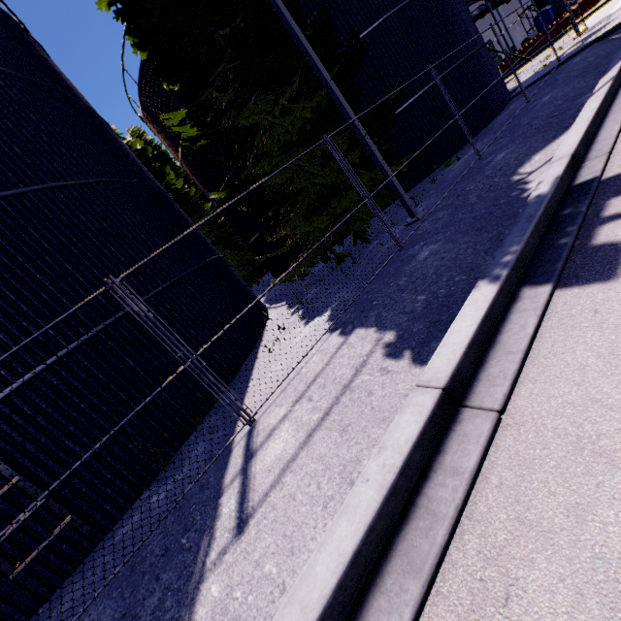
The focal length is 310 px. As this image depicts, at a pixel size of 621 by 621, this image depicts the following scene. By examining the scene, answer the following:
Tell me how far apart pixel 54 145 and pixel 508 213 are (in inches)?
406

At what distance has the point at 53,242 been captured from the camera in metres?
6.42

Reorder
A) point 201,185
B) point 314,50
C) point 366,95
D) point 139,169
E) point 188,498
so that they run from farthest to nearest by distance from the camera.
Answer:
point 201,185 → point 366,95 → point 139,169 → point 314,50 → point 188,498

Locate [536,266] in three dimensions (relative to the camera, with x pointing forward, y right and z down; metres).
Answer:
(3.69, 2.68, -0.52)

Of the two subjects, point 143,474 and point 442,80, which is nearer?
point 143,474

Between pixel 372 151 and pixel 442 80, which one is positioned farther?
pixel 442 80

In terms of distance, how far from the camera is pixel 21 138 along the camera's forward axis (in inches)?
271

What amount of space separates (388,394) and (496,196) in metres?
5.58

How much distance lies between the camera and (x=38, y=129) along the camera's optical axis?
736 cm

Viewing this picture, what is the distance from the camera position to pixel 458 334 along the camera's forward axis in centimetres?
326

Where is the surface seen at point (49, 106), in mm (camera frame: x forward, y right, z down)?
(8117, -6811, -5340)

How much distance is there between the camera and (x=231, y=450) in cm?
498

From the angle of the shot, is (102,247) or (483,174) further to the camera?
(483,174)

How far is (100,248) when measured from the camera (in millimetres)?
7082

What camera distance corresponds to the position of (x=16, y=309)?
221 inches

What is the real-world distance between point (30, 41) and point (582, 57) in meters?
19.7

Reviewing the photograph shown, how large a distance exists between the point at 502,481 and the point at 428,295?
3.44 metres

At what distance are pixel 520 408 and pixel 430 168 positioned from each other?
13898 millimetres

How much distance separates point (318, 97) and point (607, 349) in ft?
33.0

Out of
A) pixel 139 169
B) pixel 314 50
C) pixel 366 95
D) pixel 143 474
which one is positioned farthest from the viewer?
pixel 366 95

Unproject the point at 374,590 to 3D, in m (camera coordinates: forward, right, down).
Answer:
(2.06, 0.42, 1.86)

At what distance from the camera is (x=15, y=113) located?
23.2 feet

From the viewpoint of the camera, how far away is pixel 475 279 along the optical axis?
16.0 feet
